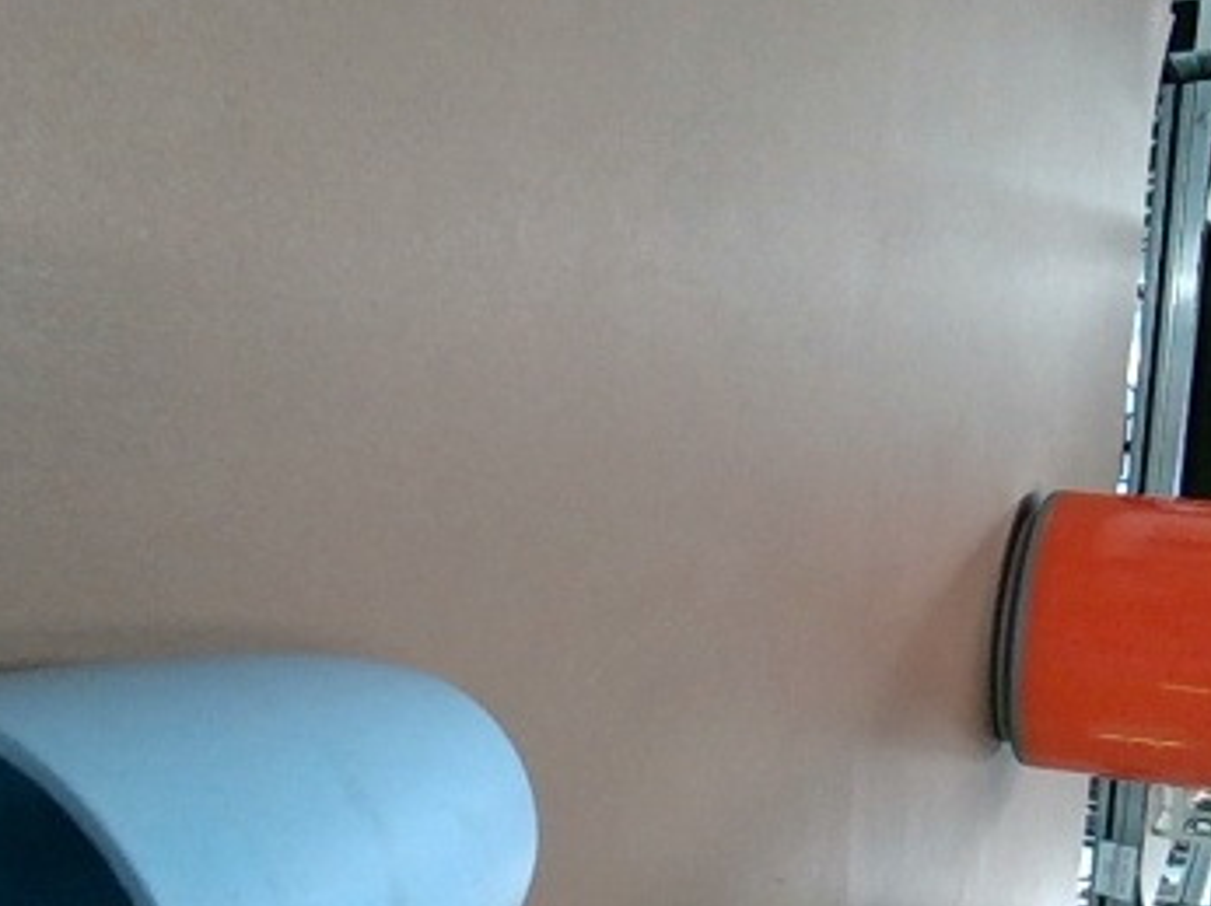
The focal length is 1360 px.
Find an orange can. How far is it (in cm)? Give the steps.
Pixel: (1184, 641)
Edges: (1178, 785), (1207, 503)
Span in the image = sqrt((1207 - 1178)**2 + (785 - 503)**2) = 283 px
Physical span ~ 16.4 cm
Depth = focal length * physical span / span in the image = 1360 * 16.4 / 283 = 78.8 cm
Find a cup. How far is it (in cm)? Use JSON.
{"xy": [229, 886], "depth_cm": 13.7}
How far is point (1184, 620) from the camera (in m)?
0.750
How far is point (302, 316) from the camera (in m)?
0.244
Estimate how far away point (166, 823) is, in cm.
13.4
